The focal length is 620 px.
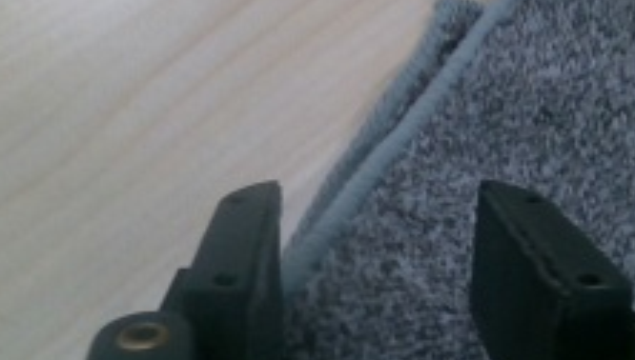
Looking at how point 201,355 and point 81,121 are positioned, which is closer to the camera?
point 201,355

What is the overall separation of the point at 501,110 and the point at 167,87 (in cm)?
9.0

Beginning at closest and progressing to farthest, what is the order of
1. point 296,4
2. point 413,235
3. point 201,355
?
1. point 201,355
2. point 413,235
3. point 296,4

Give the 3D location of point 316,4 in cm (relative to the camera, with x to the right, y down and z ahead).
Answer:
(0.0, -5.1, 18.3)

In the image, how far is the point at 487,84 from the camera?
16.9 centimetres

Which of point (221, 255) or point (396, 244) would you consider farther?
point (396, 244)

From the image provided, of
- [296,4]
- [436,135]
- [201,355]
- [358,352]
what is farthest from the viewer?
[296,4]

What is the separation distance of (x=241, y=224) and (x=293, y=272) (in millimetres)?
46

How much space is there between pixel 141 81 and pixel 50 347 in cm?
7.2

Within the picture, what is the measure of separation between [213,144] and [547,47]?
97 mm

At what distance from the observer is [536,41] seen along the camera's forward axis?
17.6 centimetres

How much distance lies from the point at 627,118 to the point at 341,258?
91 millimetres

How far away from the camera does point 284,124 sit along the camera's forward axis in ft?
0.537

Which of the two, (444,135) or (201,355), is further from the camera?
(444,135)

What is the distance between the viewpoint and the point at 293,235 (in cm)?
14.2

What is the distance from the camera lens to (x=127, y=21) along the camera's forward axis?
17.6 cm

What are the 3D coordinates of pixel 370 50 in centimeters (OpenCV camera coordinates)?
(1.5, -3.7, 17.7)

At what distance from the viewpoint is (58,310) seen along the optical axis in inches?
5.41

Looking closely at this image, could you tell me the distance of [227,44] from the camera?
0.175 m

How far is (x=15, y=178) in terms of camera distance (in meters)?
0.152

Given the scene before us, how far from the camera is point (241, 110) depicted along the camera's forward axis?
0.165 m

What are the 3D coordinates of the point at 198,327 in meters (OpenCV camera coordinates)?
(-0.014, 0.017, 0.073)

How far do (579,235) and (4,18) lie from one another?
162 mm
